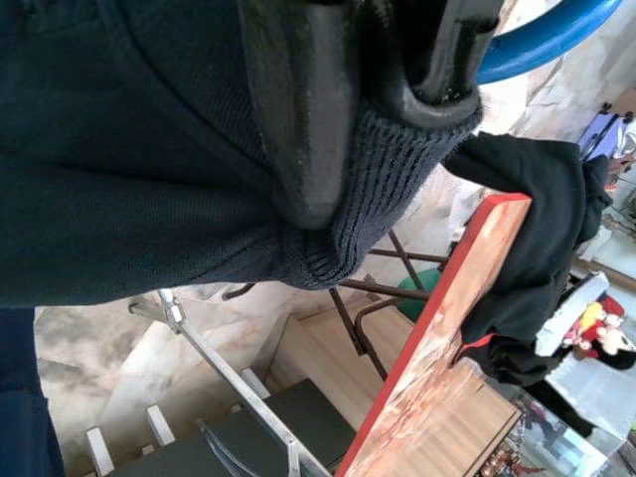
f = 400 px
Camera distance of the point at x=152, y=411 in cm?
around 128.0 centimetres
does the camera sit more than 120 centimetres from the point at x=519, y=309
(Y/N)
N
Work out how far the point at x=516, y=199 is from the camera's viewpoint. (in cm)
around 63.4 centimetres
